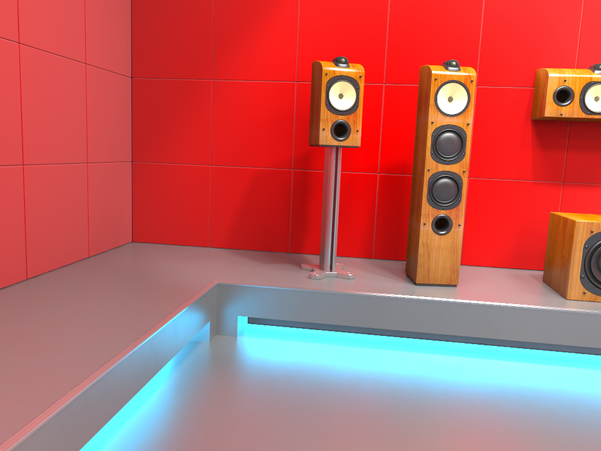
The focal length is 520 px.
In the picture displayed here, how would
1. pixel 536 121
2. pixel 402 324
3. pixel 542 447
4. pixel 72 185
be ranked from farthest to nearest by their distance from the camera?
pixel 536 121
pixel 72 185
pixel 402 324
pixel 542 447

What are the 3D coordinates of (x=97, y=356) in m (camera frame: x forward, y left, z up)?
(1.50, 0.59, -0.38)

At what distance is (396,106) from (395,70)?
0.65ft

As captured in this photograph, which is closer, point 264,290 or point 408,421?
point 408,421

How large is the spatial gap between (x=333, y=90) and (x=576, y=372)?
5.27ft

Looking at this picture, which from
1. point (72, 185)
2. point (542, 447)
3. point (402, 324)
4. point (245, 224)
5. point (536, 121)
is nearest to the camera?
point (542, 447)

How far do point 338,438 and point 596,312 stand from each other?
50.4 inches

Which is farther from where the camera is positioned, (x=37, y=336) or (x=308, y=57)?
(x=308, y=57)

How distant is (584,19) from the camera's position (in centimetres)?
272

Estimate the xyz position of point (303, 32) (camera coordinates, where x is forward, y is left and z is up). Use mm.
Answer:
(2942, -18, 1090)

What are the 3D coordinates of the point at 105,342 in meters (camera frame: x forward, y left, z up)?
(1.61, 0.61, -0.36)

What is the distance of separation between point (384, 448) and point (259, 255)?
5.35 ft

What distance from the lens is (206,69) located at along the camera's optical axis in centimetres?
305

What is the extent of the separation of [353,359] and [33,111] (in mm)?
1744

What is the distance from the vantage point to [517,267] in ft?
9.66

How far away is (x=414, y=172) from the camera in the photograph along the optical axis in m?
2.58

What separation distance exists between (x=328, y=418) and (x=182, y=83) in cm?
217

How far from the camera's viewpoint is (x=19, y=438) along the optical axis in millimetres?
1068

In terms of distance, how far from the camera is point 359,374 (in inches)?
80.8

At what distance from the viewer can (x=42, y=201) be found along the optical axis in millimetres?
2359

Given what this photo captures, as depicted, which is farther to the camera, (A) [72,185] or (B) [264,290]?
(A) [72,185]

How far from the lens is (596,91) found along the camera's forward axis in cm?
257

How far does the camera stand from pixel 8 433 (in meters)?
1.09
